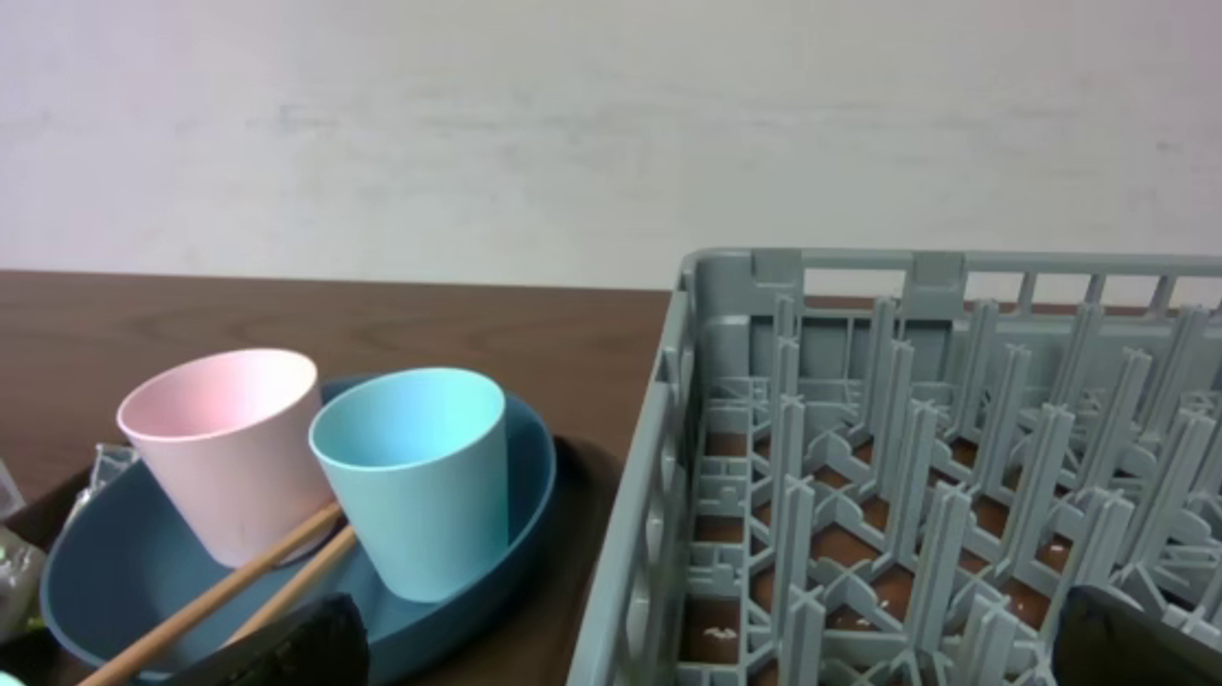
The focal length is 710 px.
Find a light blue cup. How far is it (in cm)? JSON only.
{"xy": [406, 435], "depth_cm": 31.6}
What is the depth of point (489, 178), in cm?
58.9
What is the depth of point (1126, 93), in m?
0.51
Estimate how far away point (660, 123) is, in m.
0.55
